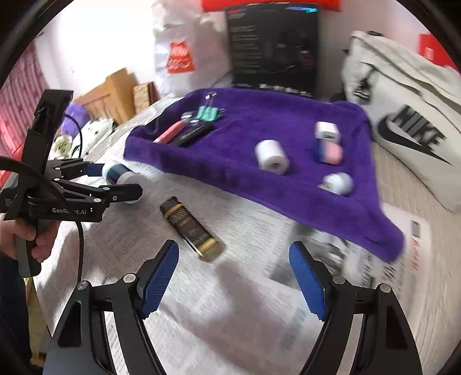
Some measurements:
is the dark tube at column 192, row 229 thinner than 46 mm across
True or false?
true
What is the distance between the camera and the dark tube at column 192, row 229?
15.7 cm
